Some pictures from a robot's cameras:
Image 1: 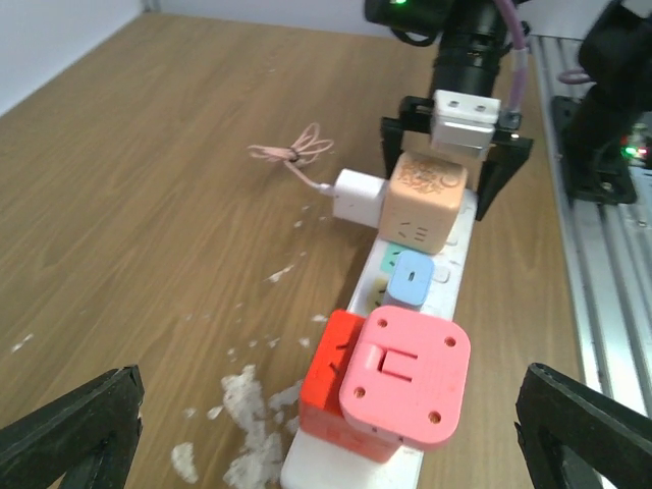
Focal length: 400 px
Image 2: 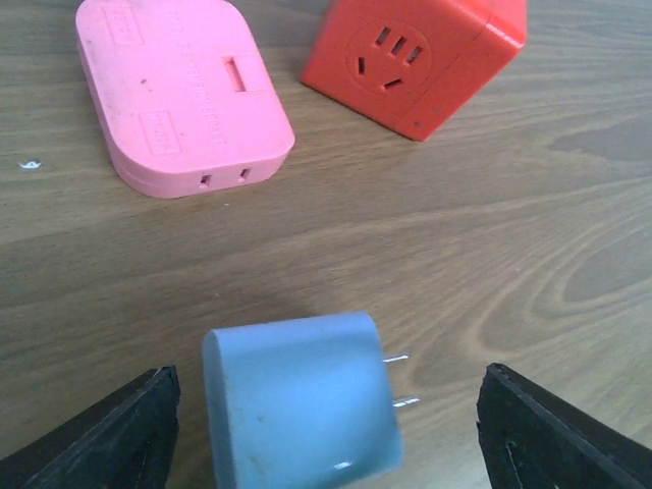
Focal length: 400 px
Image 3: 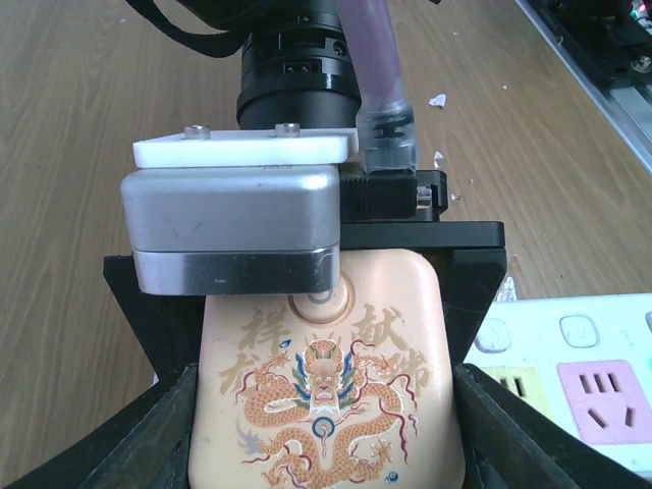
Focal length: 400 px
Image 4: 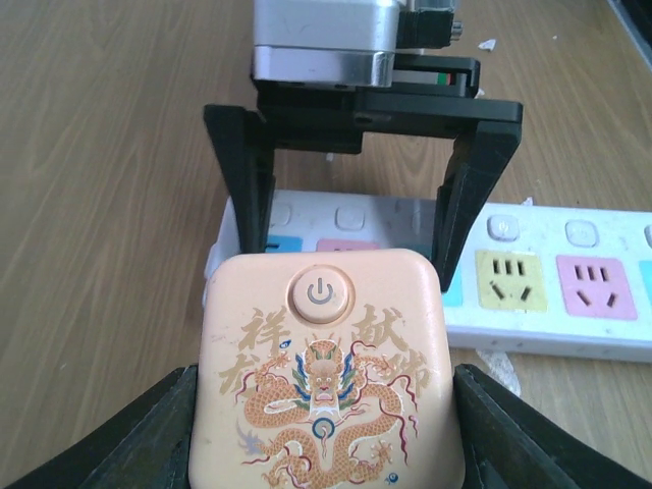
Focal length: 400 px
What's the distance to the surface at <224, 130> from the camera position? Approximately 17.4 cm.
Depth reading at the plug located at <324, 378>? Approximately 8.3 cm.
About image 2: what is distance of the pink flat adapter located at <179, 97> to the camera Approximately 11.8 cm.
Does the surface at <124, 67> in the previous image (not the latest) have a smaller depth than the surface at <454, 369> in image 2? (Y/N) N.
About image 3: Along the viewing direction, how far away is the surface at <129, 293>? Approximately 13.4 cm.
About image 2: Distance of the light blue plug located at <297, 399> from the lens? Approximately 9.0 cm.
